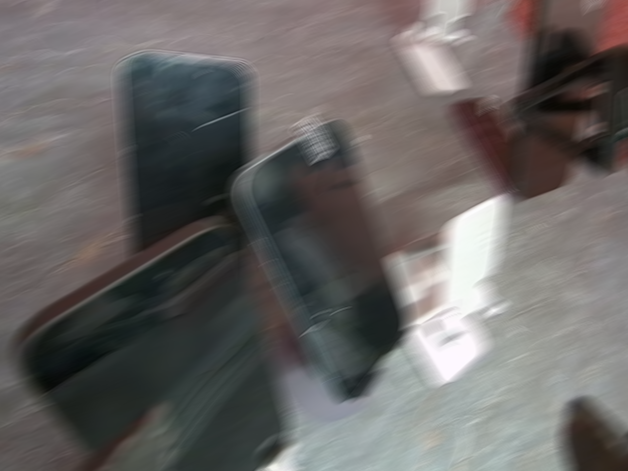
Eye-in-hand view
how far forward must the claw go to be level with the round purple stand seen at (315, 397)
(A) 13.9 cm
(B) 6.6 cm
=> (A)
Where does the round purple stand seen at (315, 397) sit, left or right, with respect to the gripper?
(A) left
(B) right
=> (A)
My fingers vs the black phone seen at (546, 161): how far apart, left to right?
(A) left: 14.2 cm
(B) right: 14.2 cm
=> (B)
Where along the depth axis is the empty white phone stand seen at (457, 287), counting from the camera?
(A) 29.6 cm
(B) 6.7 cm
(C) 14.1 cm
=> (A)
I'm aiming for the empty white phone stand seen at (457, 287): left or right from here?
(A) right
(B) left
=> (A)
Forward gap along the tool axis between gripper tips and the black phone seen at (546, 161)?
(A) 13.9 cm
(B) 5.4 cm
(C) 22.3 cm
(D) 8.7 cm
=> (C)
